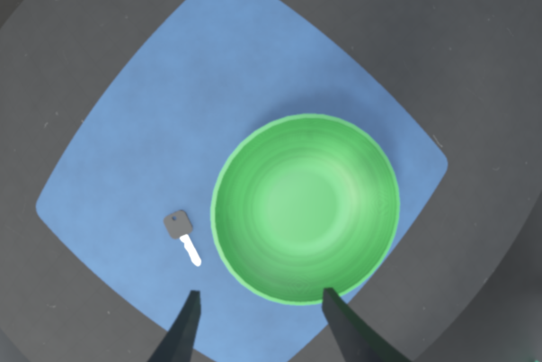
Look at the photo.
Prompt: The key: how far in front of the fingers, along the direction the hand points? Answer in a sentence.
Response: Moving straight along its axis, the tool tip reaches the level of the key after 104 mm.

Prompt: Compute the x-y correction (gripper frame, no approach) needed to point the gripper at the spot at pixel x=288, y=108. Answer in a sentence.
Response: The gripper is lined up with the spot at pixel x=288, y=108 once it moves 30 mm to the right and 120 mm up.

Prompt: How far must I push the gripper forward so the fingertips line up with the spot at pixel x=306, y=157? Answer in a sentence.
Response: Moving straight along its axis, the tool tip reaches the level of the spot at pixel x=306, y=157 after 101 mm.

